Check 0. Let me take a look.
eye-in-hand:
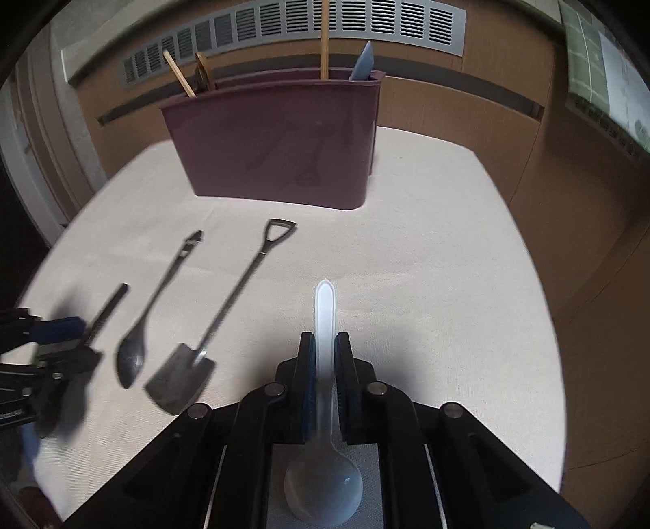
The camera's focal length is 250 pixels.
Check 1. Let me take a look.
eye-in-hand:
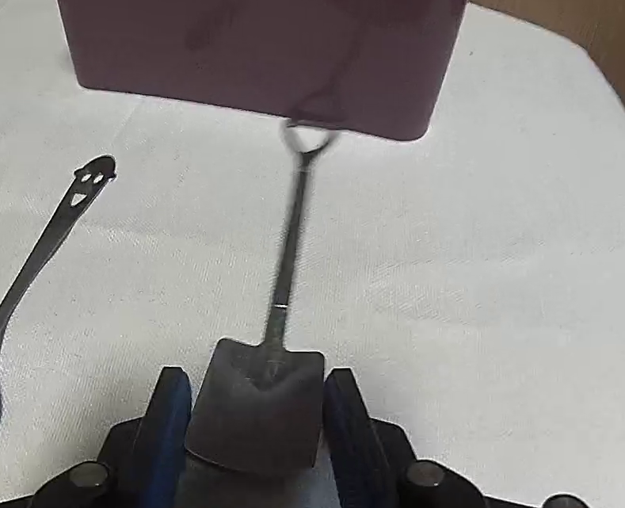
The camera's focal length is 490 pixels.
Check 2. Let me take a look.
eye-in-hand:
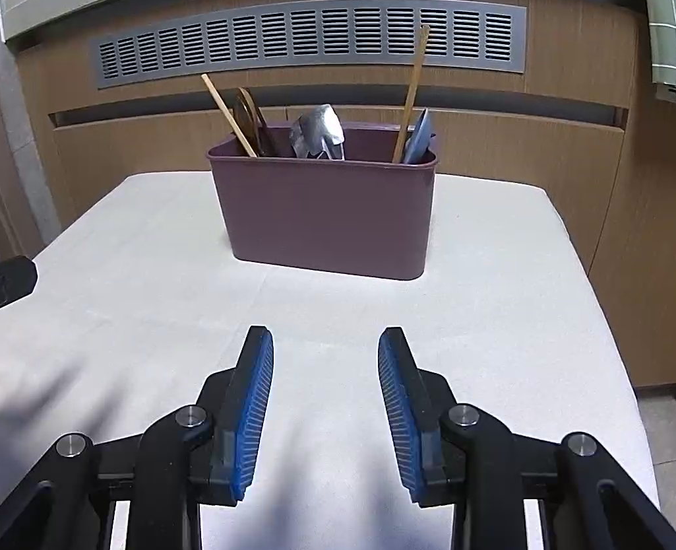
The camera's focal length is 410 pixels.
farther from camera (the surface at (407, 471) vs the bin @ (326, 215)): The bin @ (326, 215).
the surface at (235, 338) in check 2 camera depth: 29 cm.
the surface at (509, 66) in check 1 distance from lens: 28 cm.
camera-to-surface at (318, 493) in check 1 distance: 11 cm.
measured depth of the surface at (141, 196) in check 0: 24 cm.
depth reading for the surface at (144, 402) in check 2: 25 cm.
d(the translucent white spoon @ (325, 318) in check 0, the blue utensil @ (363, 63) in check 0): 17 cm.
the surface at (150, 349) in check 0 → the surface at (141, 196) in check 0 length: 22 cm.
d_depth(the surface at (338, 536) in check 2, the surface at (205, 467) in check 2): 11 cm.
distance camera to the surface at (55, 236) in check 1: 16 cm.
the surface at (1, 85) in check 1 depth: 22 cm.
